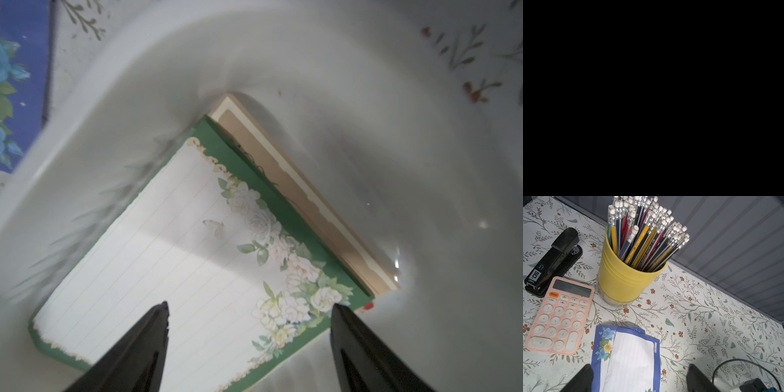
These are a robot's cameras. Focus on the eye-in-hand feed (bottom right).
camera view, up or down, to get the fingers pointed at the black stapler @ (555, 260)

up

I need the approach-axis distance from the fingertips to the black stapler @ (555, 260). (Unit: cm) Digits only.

19.8

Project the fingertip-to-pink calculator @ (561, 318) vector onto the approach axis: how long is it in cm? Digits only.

14.5

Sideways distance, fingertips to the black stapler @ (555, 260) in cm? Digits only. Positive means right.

-16.8

